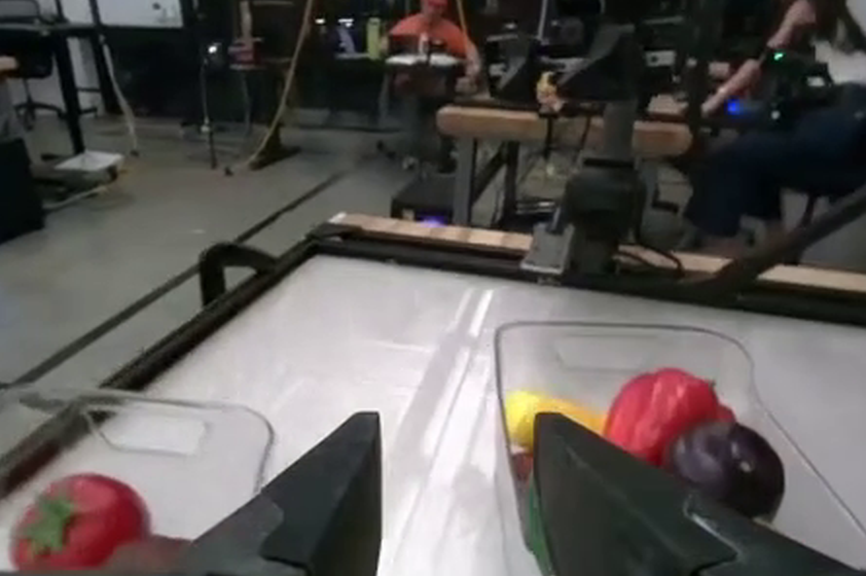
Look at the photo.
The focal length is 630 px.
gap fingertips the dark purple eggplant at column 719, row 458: 28.8 cm
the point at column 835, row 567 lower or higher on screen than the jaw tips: Lower
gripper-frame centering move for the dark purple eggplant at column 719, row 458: Right by 16.3 cm, down by 12.4 cm
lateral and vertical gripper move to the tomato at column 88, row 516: Left by 17.5 cm, down by 14.8 cm
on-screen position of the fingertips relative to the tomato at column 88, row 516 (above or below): Above
